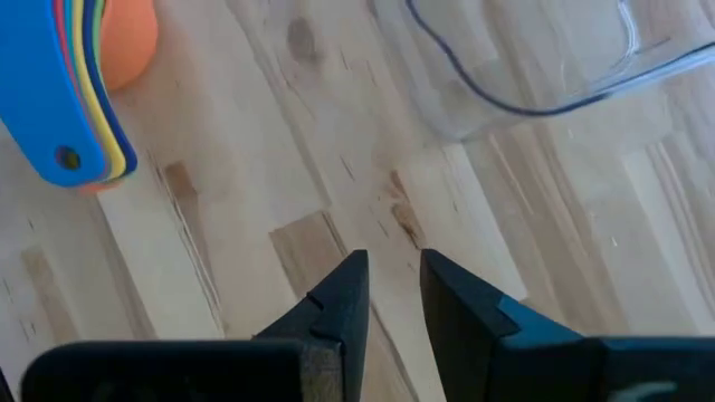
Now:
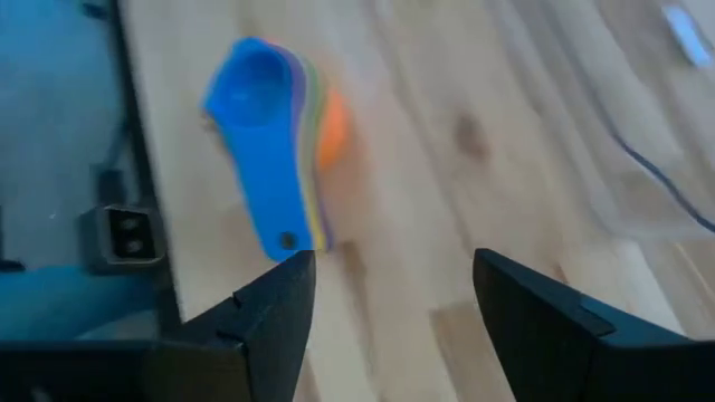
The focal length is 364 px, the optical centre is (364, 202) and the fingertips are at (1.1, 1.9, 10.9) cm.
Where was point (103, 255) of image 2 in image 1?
out of view
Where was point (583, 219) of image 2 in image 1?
[418, 126]
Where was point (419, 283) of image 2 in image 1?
[258, 203]
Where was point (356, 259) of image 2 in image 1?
[185, 183]
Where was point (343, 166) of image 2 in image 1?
[161, 69]
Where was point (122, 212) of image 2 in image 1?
out of view
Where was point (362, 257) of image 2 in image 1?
[192, 180]
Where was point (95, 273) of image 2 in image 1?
out of view
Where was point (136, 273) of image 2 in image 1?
out of view
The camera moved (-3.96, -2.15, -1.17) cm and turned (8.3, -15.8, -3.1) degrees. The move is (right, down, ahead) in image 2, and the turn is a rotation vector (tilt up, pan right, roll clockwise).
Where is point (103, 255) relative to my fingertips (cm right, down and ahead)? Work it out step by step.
In image 1: out of view, so can't triangulate
Depth by eye: about 24.4 cm
Right of the camera: about -17.7 cm
Down from the camera: about 3.6 cm
Offset = (right, down, depth) - fingertips = (-17.7, 3.6, 24.4) - (1.1, 1.9, 10.9) = (-18.8, 1.7, 13.5) cm
Would closing now pinch that exact spot? no
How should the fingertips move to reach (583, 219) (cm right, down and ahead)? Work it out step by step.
In image 1: (418, 126)
Lens distortion: small
With the camera's turn undone = (418, 126) rotated by (-8.3, 15.8, 3.1) degrees = (529, 182)
Shift in x = 529 - 583 = -54 px
Pixels from centre = 529 - 364 = 165 px
Depth = (focal length * move right - pixels from centre * move ahead) / shift = (364 * (-3.96) - 165 * (-1.17)) / (-54) = (-1441.44 - (-193.05)) / (-54) = -1248.39 / (-54) = 23.1 cm
Right of the camera: about 14.1 cm
Down from the camera: about 1.1 cm
Offset = (right, down, depth) - fingertips = (14.1, 1.1, 23.1) - (1.1, 1.9, 10.9) = (13.0, -0.8, 12.2) cm
Would closing now pinch that exact spot? no
